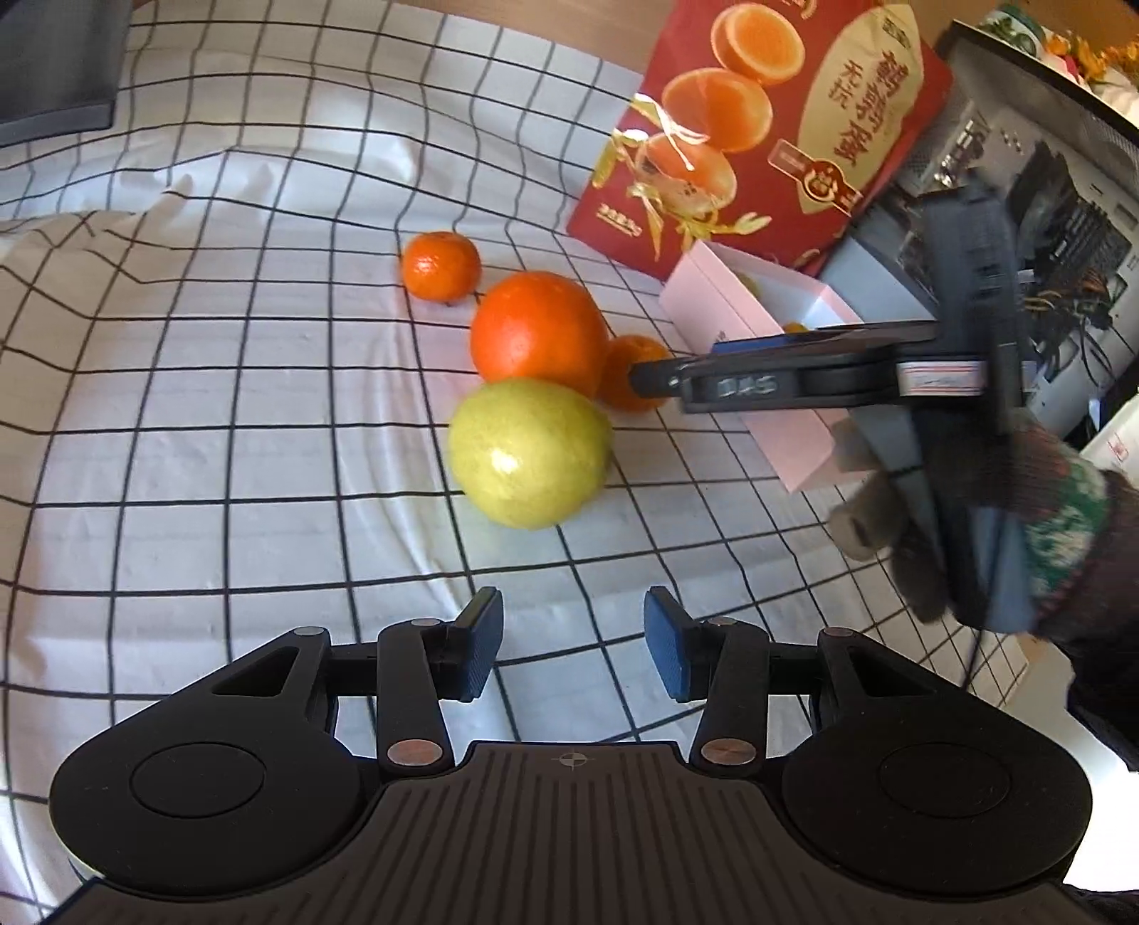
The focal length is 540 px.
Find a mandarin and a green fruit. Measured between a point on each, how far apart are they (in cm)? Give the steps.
Mandarin: at (535, 326), depth ≈ 22.7 cm
Green fruit: at (527, 445), depth ≈ 19.0 cm
Offset in the image plane ≈ 5.4 cm
Depth offset = 22.7 - 19.0 = 3.7 cm
Distance = √(offset in the image plane² + depth offset²) = √(5.4² + 3.7²) = 6.5 cm
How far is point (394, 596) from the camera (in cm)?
18.5
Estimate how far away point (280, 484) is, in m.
0.193
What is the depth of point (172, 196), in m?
0.235
